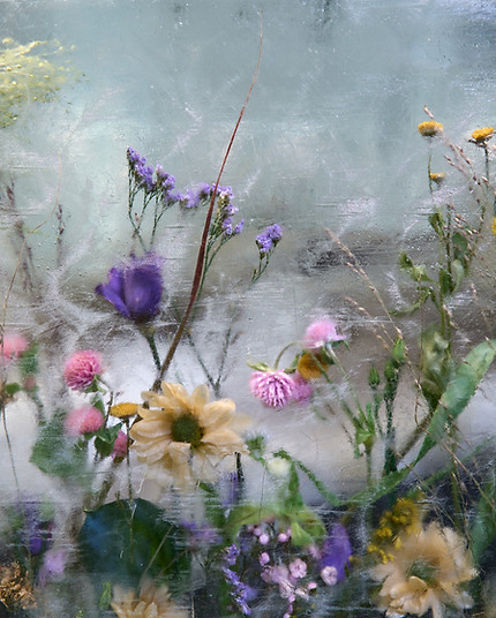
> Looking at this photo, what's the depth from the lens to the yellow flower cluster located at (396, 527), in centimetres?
75.8
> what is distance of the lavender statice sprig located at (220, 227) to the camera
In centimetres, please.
74.5
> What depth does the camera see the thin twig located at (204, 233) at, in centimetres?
74.5
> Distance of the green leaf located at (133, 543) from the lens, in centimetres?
75.7
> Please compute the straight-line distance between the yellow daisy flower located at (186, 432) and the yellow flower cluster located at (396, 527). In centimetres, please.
12.6
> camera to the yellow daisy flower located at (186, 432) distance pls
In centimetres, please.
74.5
